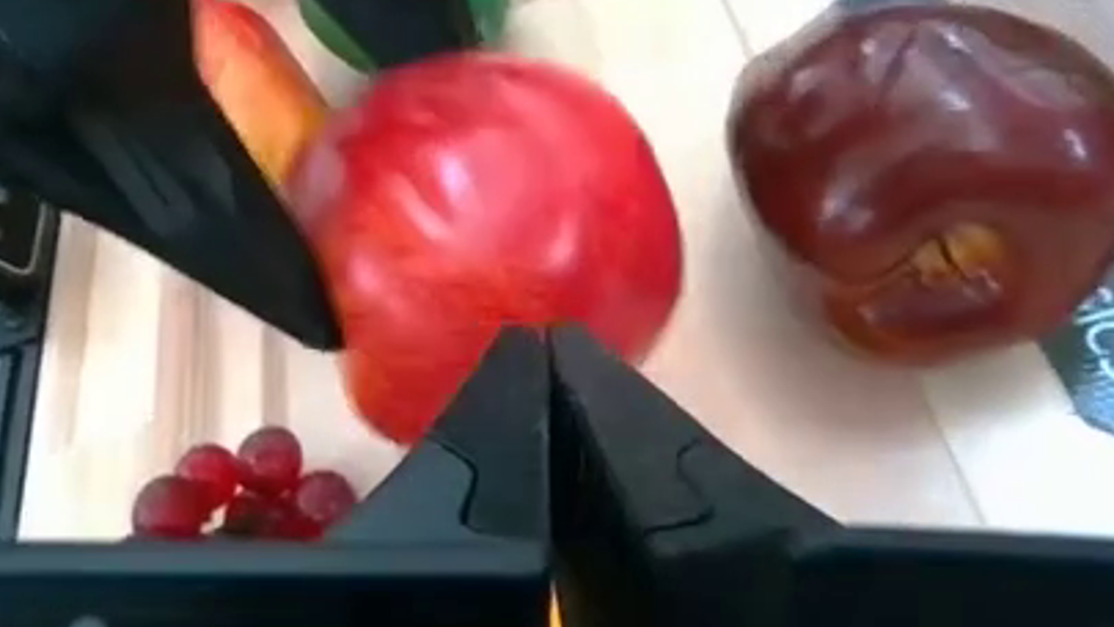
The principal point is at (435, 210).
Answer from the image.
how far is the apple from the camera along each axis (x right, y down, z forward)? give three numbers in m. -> [0.006, 0.003, 0.154]
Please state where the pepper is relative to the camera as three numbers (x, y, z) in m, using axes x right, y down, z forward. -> [0.091, -0.007, 0.164]
